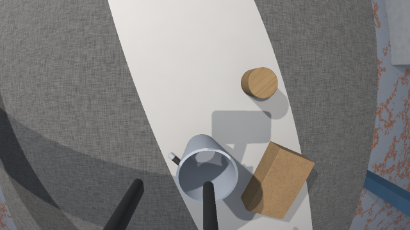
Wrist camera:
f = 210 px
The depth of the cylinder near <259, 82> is 291 millimetres.
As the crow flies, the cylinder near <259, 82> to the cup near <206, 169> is 157 millimetres.
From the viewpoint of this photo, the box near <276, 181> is 318 millimetres away.
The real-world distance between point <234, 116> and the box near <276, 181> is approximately 130 millimetres.
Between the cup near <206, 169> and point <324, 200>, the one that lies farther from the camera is point <324, 200>.
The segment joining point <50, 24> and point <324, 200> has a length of 679 millimetres.
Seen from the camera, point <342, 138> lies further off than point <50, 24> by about 77 millimetres.
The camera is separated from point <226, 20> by 319 millimetres.
